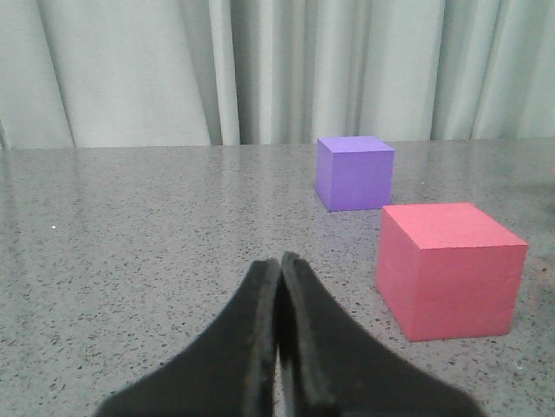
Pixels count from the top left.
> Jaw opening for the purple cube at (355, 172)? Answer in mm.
79 millimetres
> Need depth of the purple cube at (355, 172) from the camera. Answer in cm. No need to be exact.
41 centimetres
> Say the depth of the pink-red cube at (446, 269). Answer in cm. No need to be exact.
23 centimetres
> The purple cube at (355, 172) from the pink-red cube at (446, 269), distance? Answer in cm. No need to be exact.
19 centimetres
